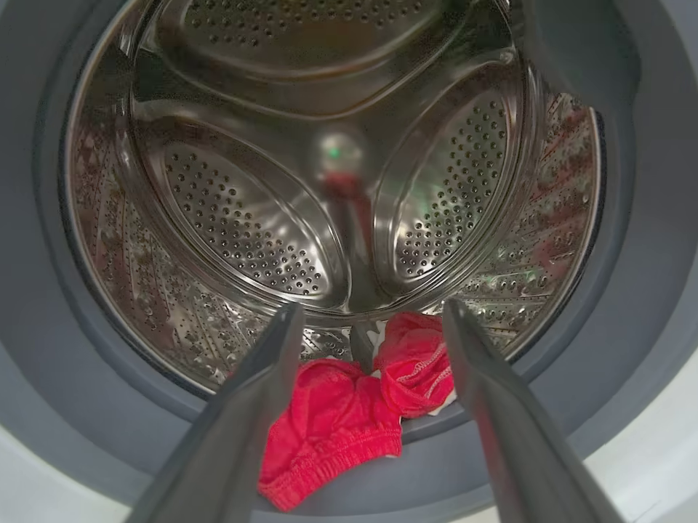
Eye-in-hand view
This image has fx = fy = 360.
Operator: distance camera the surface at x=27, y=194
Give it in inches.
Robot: It's roughly 5.3 inches from the lens.
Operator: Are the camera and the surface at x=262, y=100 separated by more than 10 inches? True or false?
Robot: true
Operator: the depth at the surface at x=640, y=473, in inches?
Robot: Approximately 7.9 inches.
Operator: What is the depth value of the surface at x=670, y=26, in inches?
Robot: About 3.6 inches.
